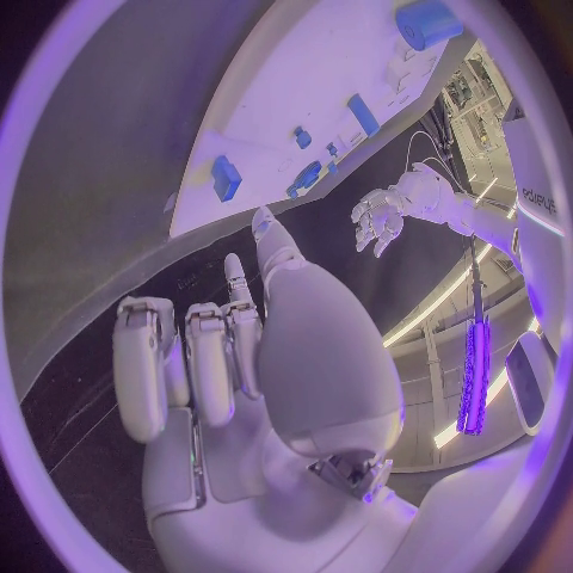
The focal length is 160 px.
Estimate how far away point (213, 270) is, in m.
0.746
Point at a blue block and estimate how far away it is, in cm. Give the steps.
Location: (227, 179)
Opposite edges: (216, 160), (233, 195)
Apparent size = √((233 - 216)² + (195 - 160)²) = 39 px
Real size ≈ 2.8 cm
Distance = focal length × real size / apparent size = 160 × 2.8 / 39 = 11.5 cm
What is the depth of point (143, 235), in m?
0.117
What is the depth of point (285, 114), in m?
0.092
